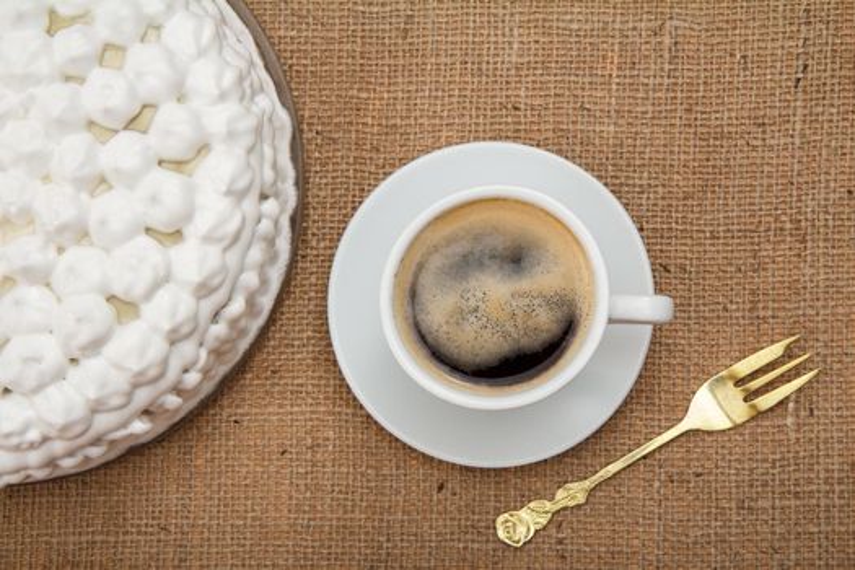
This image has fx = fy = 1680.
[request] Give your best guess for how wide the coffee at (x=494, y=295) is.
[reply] ~8.1 centimetres.
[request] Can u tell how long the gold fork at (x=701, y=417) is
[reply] ~15.8 centimetres.
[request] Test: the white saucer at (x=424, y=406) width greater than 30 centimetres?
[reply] No.
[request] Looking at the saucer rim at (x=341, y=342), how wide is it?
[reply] ~13.9 centimetres.
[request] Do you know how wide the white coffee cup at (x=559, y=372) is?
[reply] ~8.4 centimetres.
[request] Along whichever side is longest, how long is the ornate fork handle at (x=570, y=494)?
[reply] ~9.7 centimetres.
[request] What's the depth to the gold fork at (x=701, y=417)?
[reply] ~73.9 centimetres.
